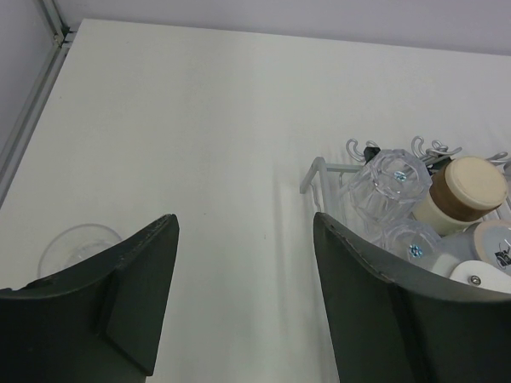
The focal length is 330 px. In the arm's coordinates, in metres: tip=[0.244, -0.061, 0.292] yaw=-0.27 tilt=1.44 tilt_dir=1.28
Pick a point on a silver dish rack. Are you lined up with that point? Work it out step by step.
Silver dish rack: at (430, 157)
Where the gripper would land if it went straight down: (225, 325)
Error right in the image ≈ 0.253 m
Error up in the image ≈ 0.187 m
Image right, in the arm's axes = (cos(yaw), sin(yaw)) = (cos(-0.27), sin(-0.27)) = (0.964, -0.267)
Image up, in the arm's axes = (-sin(yaw), cos(yaw)) = (0.267, 0.964)
Move = error right × image right + error up × image up = 0.253 × (0.964, -0.267) + 0.187 × (0.267, 0.964) = (0.294, 0.113) m
Target = tip + move = (0.244, -0.061) + (0.294, 0.113) = (0.538, 0.052) m
Length of the move = √(0.294² + 0.113²) = 0.315 m
Lined up (within 0.02 m)? 0.315 ≥ 0.02, so no
